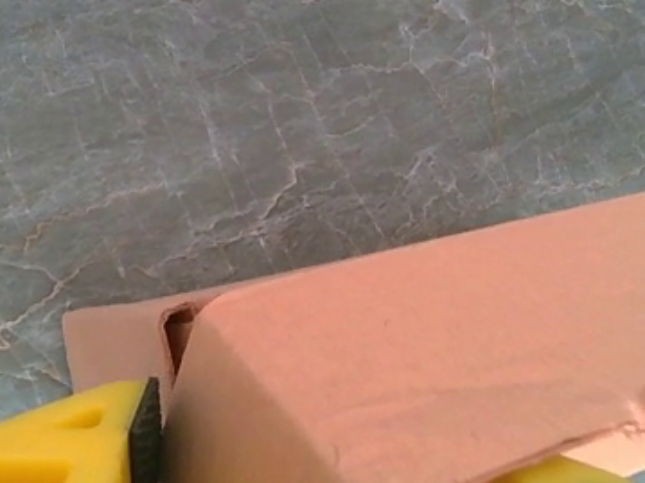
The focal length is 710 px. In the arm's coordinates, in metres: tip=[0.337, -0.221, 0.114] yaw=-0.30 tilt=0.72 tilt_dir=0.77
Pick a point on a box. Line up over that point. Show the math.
Box: pixel (468, 342)
Spot straight below the gripper: (232, 415)
Offset right in the picture: about 0.022 m
Offset up in the picture: about 0.010 m
Picture right, in the arm's axes = (cos(yaw), sin(yaw)) = (cos(-0.30), sin(-0.30)) = (0.955, -0.296)
Picture up, in the arm's axes = (-sin(yaw), cos(yaw)) = (0.296, 0.955)
Move = offset right * picture right + offset up * picture up = 0.022 * (0.955, -0.296) + 0.010 * (0.296, 0.955) = (0.024, 0.003) m
Goal = tip + move = (0.337, -0.221) + (0.024, 0.003) = (0.361, -0.218) m
Length of the move = sqrt(0.024^2 + 0.003^2) = 0.024 m
Lined up before moving (within 0.02 m)? 0.024 >= 0.02, so no
